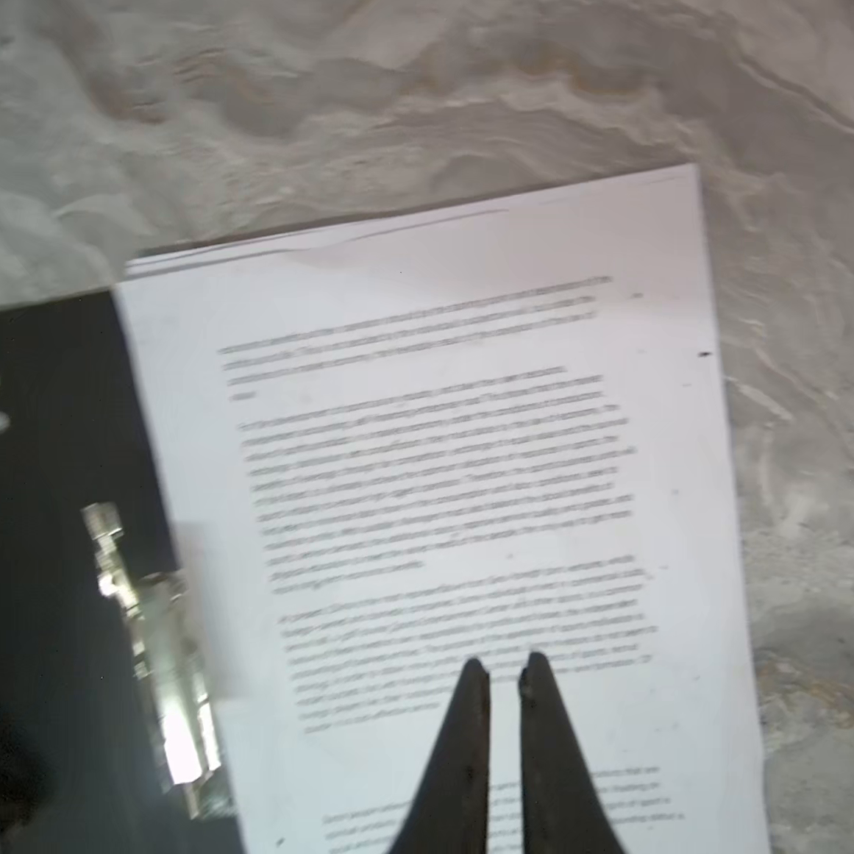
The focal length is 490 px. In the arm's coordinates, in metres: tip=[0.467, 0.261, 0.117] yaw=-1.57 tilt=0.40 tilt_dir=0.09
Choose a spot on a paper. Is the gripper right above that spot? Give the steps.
Paper: at (432, 396)
Where the gripper would land: (505, 524)
Error right in the picture ≈ -0.028 m
Error up in the picture ≈ 0.047 m
Picture right, in the arm's axes = (cos(yaw), sin(yaw)) = (cos(-1.57), sin(-1.57)) = (0.001, -1.000)
Picture up, in the arm's axes = (-sin(yaw), cos(yaw)) = (1.000, 0.001)
Move = error right × picture right + error up × picture up = -0.028 × (0.001, -1.000) + 0.047 × (1.000, 0.001) = (0.047, 0.028) m
Goal = tip + move = (0.467, 0.261) + (0.047, 0.028) = (0.514, 0.289) m
Distance to move = √(0.047² + 0.028²) = 0.055 m
Lined up (within 0.02 m)? 0.055 ≥ 0.02, so no
